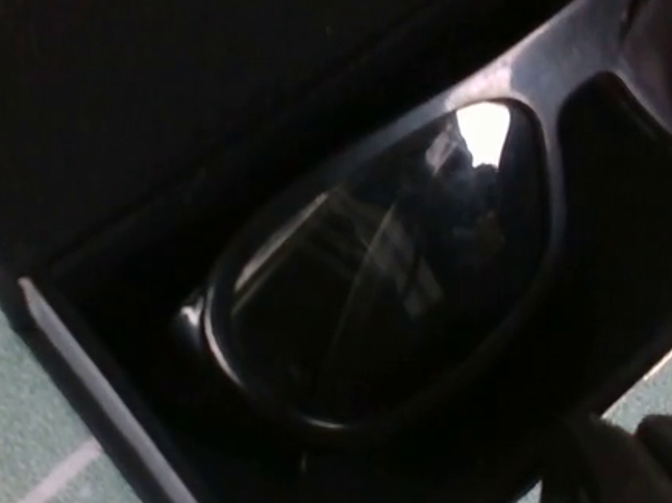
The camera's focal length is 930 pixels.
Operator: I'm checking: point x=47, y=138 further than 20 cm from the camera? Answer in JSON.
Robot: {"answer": false}
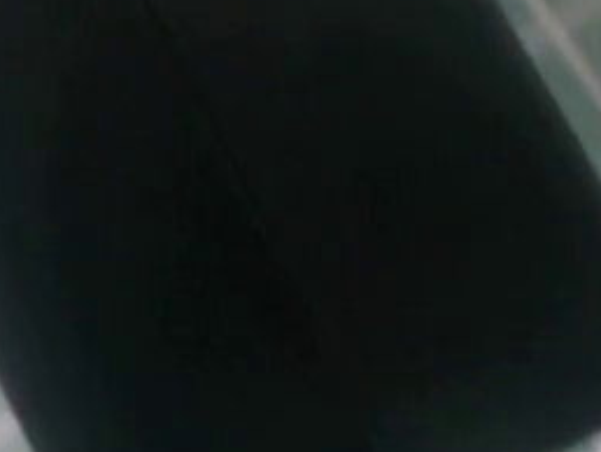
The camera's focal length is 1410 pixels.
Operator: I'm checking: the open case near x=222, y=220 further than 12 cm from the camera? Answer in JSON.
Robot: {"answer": true}
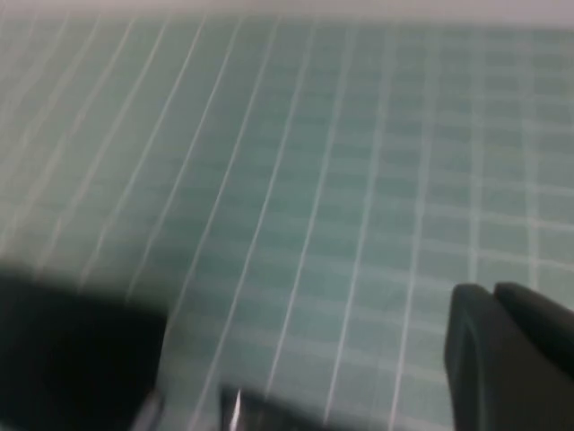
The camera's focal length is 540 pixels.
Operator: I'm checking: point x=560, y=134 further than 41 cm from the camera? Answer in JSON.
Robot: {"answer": true}
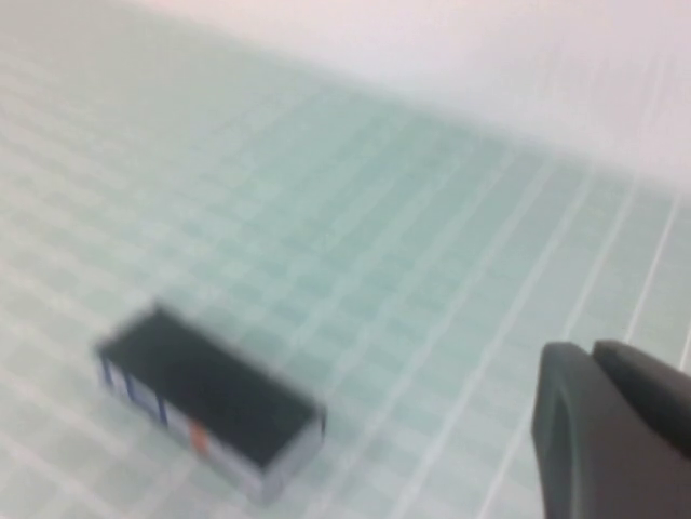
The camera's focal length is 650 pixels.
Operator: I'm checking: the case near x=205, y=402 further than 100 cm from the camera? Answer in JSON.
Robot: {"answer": false}
